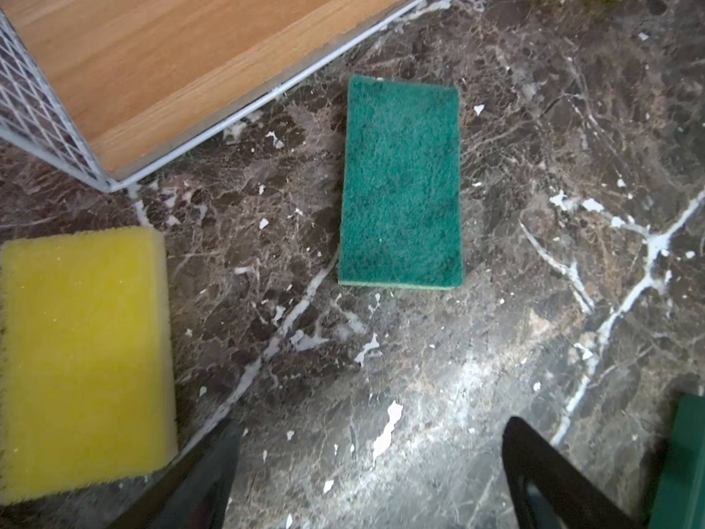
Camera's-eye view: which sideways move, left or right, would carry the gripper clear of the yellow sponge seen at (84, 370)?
right

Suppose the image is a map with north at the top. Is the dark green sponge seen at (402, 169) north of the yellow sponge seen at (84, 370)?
yes

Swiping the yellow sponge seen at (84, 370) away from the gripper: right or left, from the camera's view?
left

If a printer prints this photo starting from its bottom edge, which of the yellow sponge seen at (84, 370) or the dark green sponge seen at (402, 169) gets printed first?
the yellow sponge

